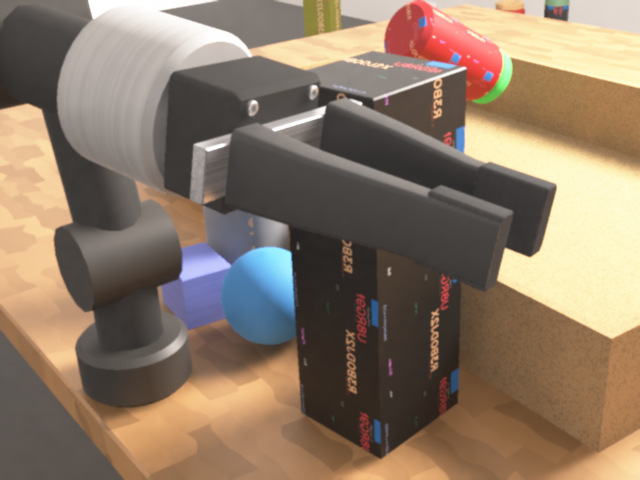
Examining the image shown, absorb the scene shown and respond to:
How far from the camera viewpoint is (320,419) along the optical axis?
0.522 m

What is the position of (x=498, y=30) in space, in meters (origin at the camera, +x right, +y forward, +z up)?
(0.299, 1.465, 0.351)

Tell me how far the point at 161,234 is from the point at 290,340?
135 millimetres

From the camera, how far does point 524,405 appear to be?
0.532m

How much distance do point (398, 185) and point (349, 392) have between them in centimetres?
25.5

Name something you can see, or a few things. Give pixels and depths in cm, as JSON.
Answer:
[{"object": "block", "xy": [197, 287], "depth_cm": 62.1}]

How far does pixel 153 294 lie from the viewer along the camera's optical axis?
543 mm

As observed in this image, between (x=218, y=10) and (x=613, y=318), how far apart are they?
4913 millimetres

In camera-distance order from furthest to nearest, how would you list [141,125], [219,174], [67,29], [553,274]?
[553,274]
[67,29]
[141,125]
[219,174]

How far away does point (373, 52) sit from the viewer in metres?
0.484

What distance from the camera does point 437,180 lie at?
0.964 ft

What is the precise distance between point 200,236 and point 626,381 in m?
0.411

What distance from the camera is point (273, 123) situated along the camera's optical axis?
0.300 meters

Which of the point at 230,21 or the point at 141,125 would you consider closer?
the point at 141,125

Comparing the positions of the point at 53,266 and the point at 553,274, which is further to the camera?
the point at 53,266

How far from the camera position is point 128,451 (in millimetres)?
511

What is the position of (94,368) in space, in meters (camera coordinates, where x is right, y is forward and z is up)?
(-0.138, 0.537, -0.079)

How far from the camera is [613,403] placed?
1.578 ft
